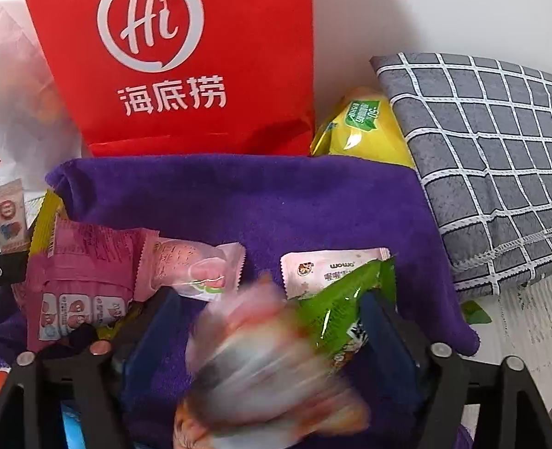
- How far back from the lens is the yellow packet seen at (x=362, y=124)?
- 22.3 centimeters.
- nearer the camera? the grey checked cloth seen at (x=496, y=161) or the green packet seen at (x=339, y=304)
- The green packet.
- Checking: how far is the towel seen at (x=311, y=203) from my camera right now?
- 22.3 centimeters.
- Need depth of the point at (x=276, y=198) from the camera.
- 22.9 centimeters.
